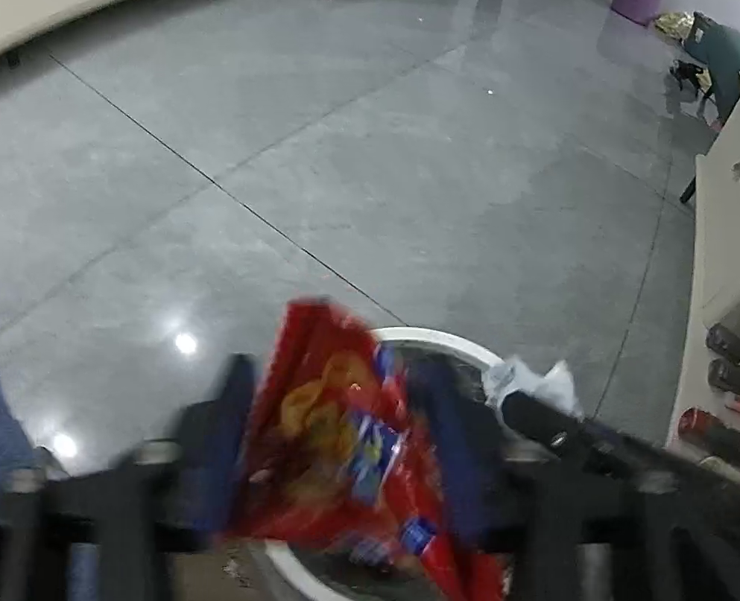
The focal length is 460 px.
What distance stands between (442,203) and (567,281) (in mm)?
293

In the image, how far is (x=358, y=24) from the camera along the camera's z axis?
1353 millimetres

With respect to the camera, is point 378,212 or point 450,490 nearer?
point 450,490

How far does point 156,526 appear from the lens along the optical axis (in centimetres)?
6.6

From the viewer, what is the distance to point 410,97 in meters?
1.10

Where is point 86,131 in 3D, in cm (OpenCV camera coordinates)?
(-66.1, -38.0, 86.3)

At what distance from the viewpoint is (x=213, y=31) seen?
1.20 meters

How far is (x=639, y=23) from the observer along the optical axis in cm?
222.5

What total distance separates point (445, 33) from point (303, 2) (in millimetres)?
543

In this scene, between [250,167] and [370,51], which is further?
[370,51]

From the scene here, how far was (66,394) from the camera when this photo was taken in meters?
0.55

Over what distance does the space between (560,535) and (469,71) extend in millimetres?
1427

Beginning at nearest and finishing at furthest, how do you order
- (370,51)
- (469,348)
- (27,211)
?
(469,348), (27,211), (370,51)

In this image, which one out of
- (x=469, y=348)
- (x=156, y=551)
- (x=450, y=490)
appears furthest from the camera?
(x=469, y=348)

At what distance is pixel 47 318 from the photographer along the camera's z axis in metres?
0.61

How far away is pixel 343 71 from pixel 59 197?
2.648 ft

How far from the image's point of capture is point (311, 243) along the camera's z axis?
778 millimetres

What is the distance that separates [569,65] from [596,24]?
88.9cm

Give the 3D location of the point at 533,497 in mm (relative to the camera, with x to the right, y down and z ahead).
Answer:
(29, 35, 72)

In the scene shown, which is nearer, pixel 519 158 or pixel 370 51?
pixel 519 158

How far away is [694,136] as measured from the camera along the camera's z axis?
134.8cm

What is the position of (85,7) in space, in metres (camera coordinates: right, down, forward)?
(-0.888, -0.893, 1.000)

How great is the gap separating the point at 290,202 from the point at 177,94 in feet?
1.60
